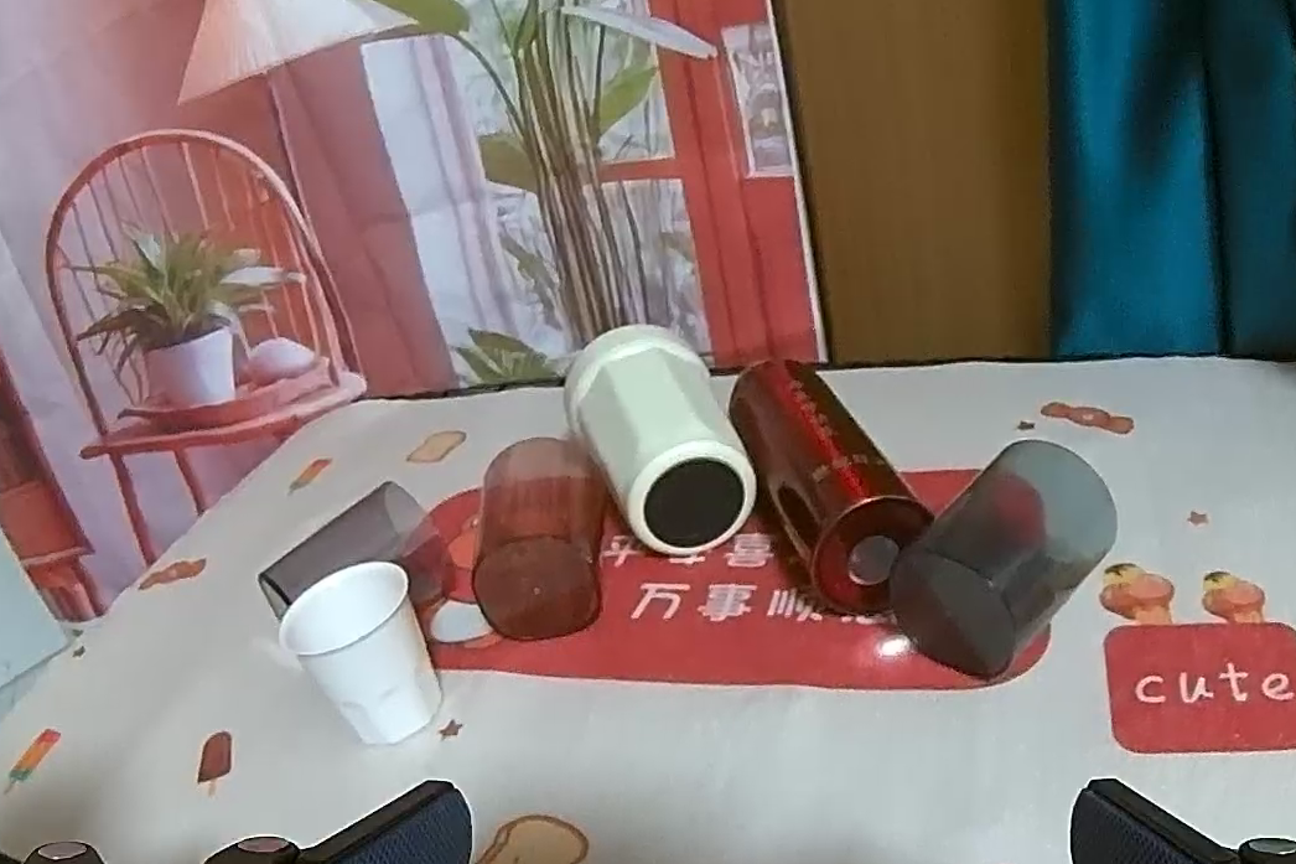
Question: Does the small white cup near [383, 645] fall inside the right half of the frame?
Answer: no

Question: Reading the image line by line, starting at the top like a page of text, which of the brown translucent cup near [542, 505] or the small white cup near [383, 645] comes earlier?
Answer: the brown translucent cup

Question: Starting a slow downward pan at the top of the picture, which would a viewer see before the other: the brown translucent cup near [542, 505] or the small white cup near [383, 645]?
Answer: the brown translucent cup

